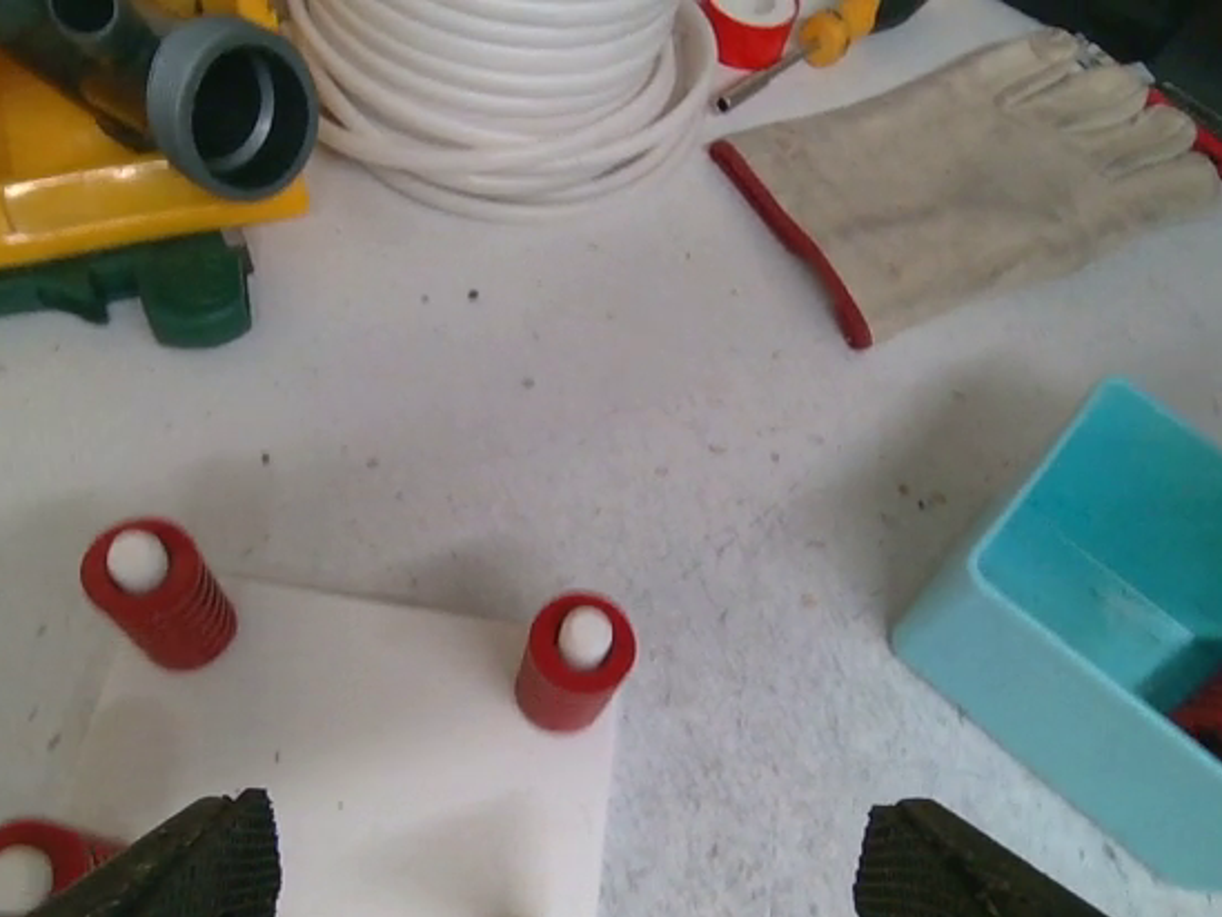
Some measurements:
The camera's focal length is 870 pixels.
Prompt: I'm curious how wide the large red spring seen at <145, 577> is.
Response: roughly 2.7 cm

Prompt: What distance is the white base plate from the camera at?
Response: It's 26.4 cm away.

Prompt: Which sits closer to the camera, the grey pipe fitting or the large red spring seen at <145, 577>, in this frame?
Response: That would be the large red spring.

